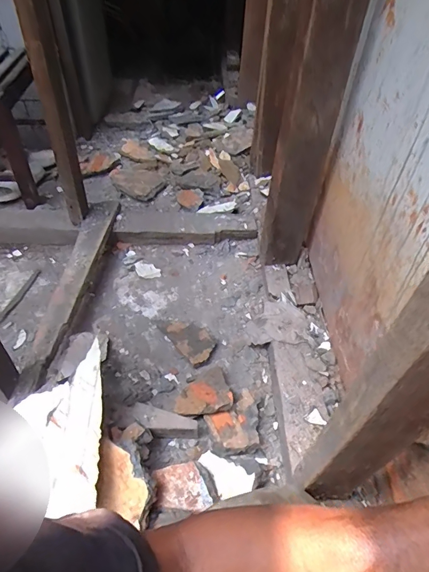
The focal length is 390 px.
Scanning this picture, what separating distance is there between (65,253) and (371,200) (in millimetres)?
982

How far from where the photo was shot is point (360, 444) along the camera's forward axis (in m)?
0.53

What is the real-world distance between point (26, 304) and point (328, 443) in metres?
0.97

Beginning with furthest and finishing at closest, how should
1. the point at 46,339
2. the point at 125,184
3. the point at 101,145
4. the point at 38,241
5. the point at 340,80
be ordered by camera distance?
the point at 101,145 → the point at 125,184 → the point at 38,241 → the point at 46,339 → the point at 340,80

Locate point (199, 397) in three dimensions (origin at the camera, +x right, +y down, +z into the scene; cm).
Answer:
(-3.6, 26.5, 92.6)

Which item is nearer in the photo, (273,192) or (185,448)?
(185,448)

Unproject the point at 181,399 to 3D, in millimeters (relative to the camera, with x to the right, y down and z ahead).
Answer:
(-79, 274, 936)

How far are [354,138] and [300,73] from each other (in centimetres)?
20.1

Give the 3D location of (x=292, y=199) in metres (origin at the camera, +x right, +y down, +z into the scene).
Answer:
(0.214, -0.239, 1.073)

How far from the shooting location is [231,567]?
281 millimetres

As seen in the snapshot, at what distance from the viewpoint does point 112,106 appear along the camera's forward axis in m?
2.20

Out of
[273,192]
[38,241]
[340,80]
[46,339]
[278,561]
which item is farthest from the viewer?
[38,241]

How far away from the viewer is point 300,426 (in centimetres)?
88.0

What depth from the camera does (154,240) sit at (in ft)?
4.51

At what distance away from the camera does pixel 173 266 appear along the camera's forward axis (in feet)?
4.35

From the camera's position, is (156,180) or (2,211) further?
(156,180)

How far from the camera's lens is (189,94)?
7.215ft

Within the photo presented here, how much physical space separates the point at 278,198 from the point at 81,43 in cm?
125.1

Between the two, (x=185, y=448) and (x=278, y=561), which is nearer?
(x=278, y=561)

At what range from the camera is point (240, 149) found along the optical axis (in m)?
1.61

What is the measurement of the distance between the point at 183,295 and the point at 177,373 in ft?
0.91

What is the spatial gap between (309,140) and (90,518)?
2.944 feet

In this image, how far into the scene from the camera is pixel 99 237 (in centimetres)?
125.0
